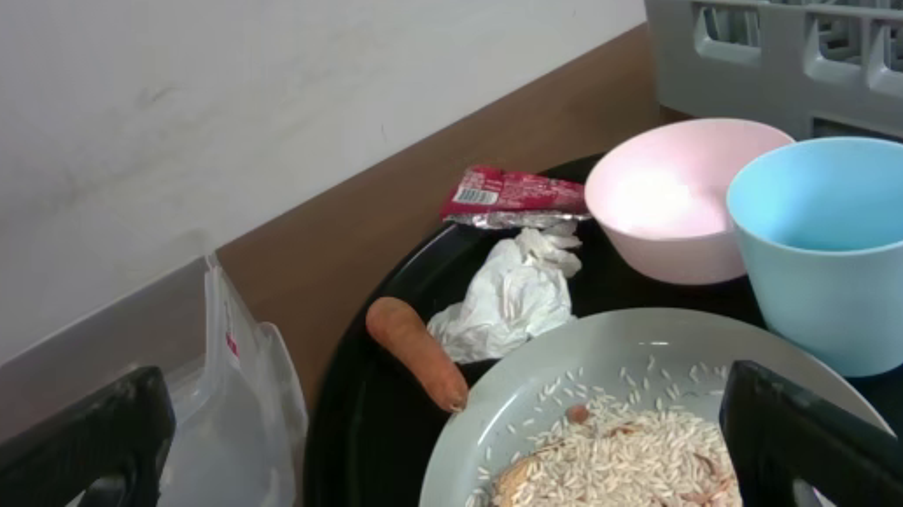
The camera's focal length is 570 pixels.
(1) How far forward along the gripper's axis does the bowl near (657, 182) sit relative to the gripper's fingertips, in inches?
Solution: approximately 10.7 inches
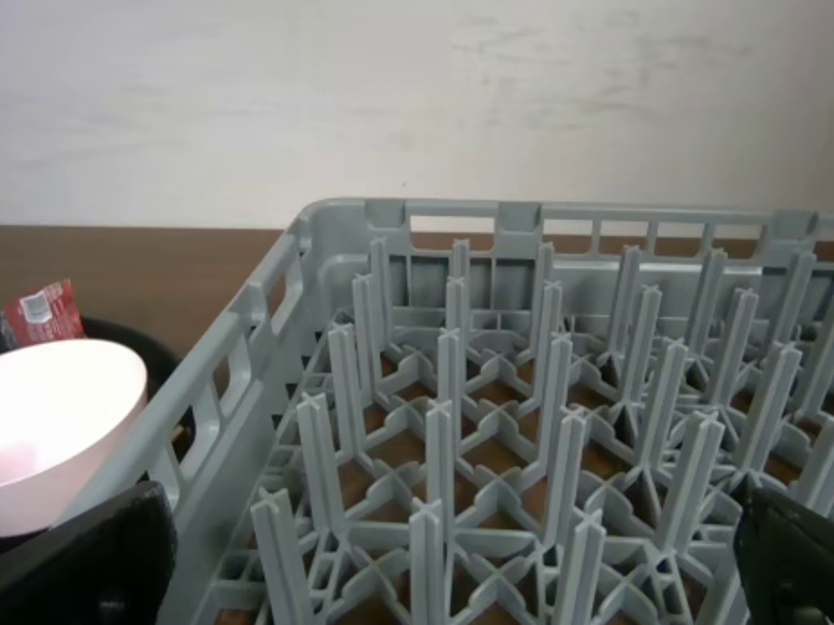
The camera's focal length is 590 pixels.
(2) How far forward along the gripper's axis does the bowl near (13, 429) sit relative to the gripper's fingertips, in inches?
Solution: approximately 8.0 inches
